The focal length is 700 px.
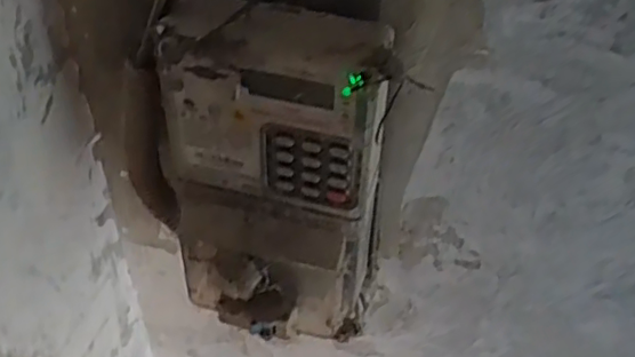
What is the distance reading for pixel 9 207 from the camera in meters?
0.394

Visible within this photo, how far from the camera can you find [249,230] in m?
0.394

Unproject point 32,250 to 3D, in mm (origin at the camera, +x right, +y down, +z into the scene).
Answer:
(-173, 43, 425)

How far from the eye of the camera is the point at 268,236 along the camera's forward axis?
0.391 metres

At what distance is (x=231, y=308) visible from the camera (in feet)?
1.365

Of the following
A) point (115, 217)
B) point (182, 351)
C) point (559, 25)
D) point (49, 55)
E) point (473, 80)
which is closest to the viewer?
point (559, 25)

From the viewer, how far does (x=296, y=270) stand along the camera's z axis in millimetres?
394

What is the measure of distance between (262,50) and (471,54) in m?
0.101

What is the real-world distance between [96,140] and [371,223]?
0.616 ft

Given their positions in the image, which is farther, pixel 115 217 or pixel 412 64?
pixel 115 217

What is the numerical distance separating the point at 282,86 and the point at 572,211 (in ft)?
0.573

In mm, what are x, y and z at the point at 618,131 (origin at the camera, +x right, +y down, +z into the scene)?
(147, -23, 345)

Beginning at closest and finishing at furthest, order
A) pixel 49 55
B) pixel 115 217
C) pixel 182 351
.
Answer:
pixel 49 55, pixel 115 217, pixel 182 351

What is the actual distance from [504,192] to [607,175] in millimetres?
54

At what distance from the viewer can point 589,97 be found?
1.099ft

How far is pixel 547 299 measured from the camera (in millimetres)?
434

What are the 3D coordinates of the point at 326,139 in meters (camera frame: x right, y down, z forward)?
(0.004, -0.019, 0.348)

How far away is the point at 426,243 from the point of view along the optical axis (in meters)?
0.435

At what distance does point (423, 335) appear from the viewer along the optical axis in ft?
1.614

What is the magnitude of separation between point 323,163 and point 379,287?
5.85 inches

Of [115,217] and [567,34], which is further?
[115,217]

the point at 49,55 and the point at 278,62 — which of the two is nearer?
the point at 278,62
